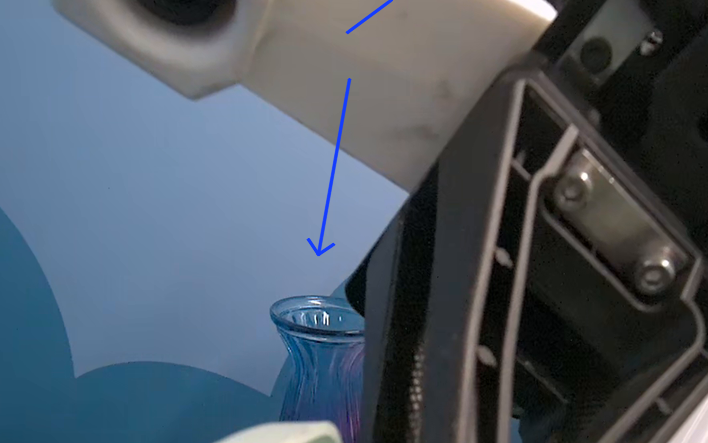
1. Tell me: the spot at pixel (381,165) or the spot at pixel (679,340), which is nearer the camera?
spot at pixel (679,340)
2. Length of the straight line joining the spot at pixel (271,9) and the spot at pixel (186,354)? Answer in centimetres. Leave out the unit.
57.9
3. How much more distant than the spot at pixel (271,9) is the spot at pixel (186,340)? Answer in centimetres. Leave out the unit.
52.1
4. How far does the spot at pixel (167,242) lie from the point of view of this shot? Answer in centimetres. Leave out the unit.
61.9
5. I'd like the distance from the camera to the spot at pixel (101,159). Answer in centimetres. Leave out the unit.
61.2
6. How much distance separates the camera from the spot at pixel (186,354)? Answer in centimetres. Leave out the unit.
63.5
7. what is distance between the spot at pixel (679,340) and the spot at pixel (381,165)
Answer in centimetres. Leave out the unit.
6.9
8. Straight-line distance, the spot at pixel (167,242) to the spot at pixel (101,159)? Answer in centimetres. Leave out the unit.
9.0
